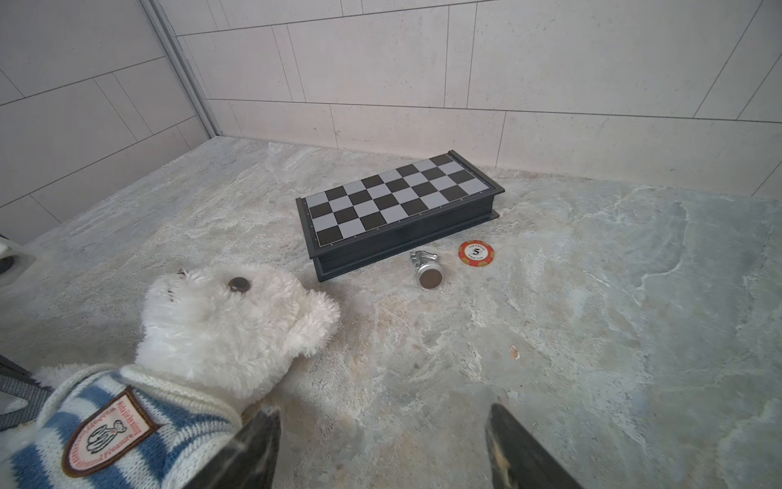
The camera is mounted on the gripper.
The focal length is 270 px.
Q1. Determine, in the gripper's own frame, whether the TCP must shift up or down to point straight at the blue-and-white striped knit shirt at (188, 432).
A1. Down

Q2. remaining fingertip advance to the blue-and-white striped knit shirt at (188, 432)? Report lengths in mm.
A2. 40 millimetres

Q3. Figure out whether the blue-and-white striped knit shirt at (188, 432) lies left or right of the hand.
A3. Left

